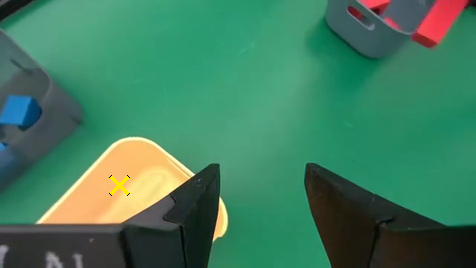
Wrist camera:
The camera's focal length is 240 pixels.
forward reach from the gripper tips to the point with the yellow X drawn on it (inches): 6
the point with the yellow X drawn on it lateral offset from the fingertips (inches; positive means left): +6
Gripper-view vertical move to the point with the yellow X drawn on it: down
